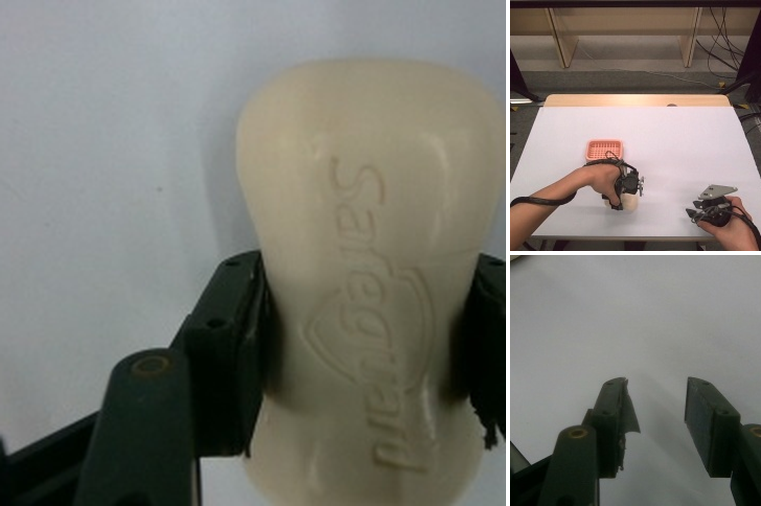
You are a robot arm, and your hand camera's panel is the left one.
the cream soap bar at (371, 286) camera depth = 3 inches
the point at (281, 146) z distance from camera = 3 inches
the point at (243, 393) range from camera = 3 inches
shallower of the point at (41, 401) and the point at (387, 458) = the point at (387, 458)
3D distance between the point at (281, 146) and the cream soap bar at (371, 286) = 1 inch
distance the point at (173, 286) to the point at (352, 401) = 2 inches
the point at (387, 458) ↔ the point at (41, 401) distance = 4 inches
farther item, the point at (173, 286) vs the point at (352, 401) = the point at (173, 286)
